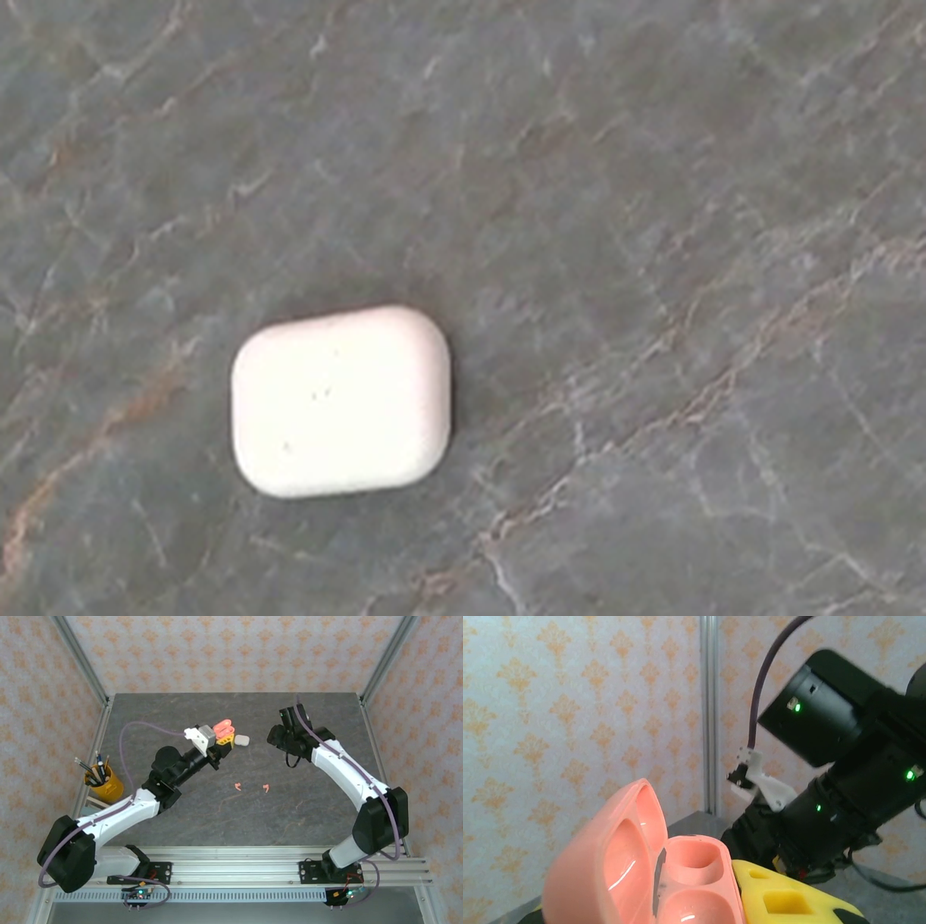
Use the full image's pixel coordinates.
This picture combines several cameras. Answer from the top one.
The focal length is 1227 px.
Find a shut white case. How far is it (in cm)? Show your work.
Pixel: (342, 402)
Opposite edges: (332, 318), (352, 492)
Span in pixels = sqrt((352 - 332)**2 + (492 - 318)**2) = 175 px
Real span ~ 4.3 cm
Distance = focal length * real span / span in pixels = 1227 * 4.3 / 175 = 30.1 cm
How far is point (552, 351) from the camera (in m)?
0.301
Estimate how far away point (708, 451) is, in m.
0.283
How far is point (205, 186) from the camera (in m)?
0.348
